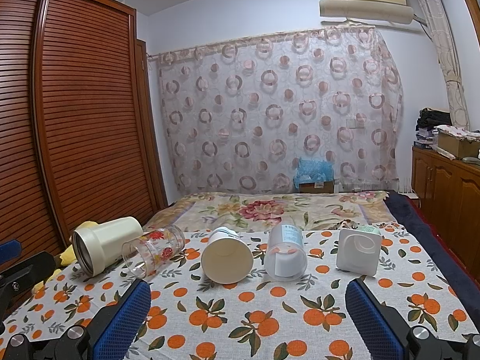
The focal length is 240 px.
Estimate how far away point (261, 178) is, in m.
2.245
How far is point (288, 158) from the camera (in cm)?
213.4
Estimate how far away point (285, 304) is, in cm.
27.8
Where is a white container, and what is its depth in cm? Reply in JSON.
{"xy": [359, 244], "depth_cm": 30.4}
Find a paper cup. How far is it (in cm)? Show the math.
Location: (226, 257)
Edge pixels: (205, 248), (252, 268)
Size in pixels = √((252 - 205)² + (268 - 248)²) = 51 px
Physical size ≈ 7.0 cm
Distance = focal length · physical size / size in pixels = 240 · 7.0 / 51 = 32.9 cm
